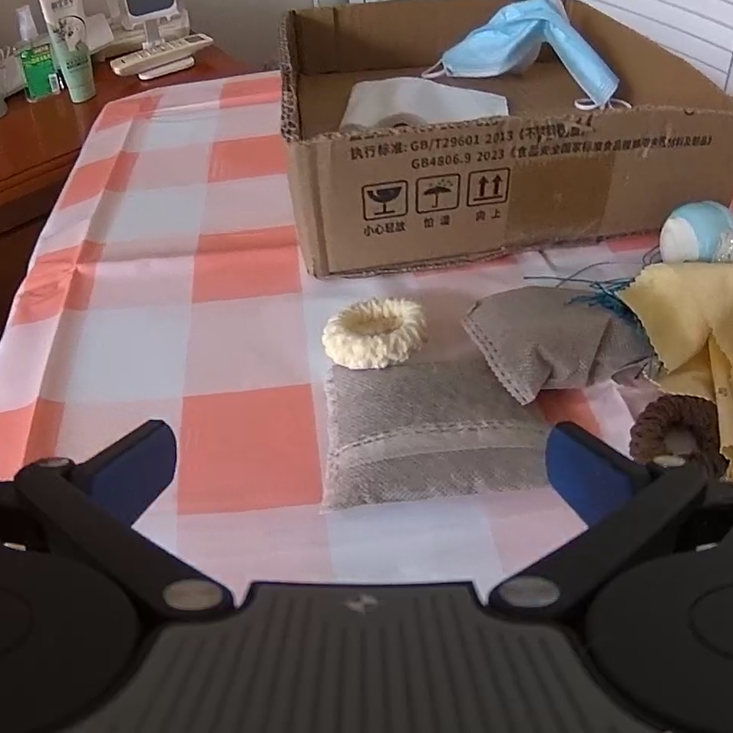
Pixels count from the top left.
Question: i want the grey fabric pouch at (x=412, y=431) where the cardboard box at (x=429, y=196) is. how far left/right, up/down and forward/back in camera terms? (Unit: cm)
Answer: 1.3 centimetres to the right, then 9.3 centimetres up, then 5.7 centimetres forward

Question: Looking at the gripper camera image, is the cream scrunchie narrower than 3 centimetres? Yes or no?
Answer: no

Question: Could you work out how the grey fabric pouch at (x=412, y=431) must move to reach the cream scrunchie at (x=378, y=331), in terms of the camera's left/right, up/down and forward/back? (Unit: cm)
Answer: 1.1 centimetres to the left, then 3.3 centimetres up, then 4.5 centimetres forward

